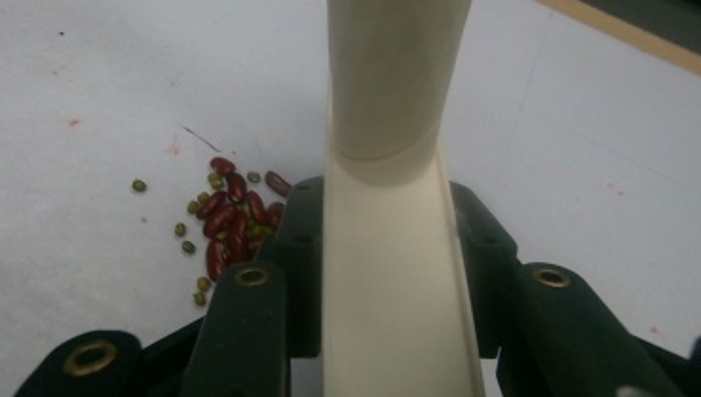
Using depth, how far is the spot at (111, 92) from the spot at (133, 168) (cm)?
approximately 4.7cm
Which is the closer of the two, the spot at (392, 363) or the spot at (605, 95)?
the spot at (392, 363)
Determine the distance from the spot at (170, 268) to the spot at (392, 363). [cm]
approximately 10.7cm
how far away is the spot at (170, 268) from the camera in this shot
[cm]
approximately 14.8cm
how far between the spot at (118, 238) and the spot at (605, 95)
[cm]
approximately 30.8cm
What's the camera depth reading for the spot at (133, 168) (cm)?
approximately 16.9cm
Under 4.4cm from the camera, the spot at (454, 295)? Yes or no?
no
